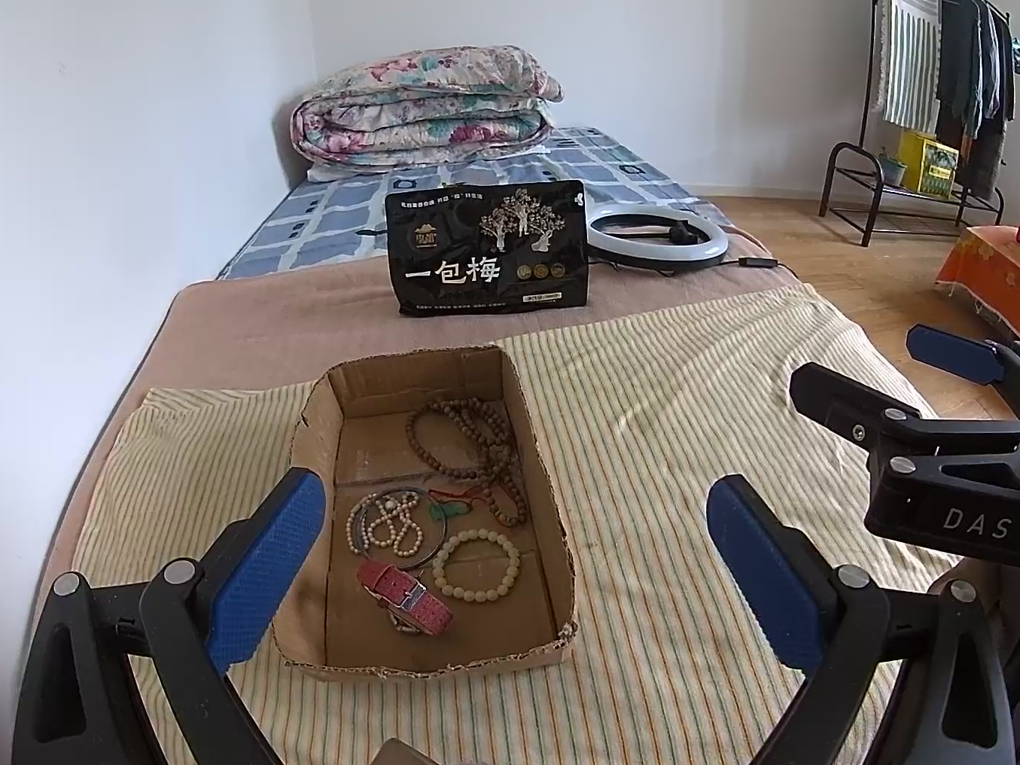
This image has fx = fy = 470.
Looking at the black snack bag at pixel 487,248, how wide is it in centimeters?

around 15.2 cm

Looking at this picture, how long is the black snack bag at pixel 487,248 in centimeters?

around 23.7 cm

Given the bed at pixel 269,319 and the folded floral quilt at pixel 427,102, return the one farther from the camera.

the folded floral quilt

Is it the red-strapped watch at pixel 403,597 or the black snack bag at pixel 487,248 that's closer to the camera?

the red-strapped watch

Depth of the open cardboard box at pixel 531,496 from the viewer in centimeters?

around 32.9 cm

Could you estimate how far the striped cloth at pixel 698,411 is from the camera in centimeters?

around 41.3 cm

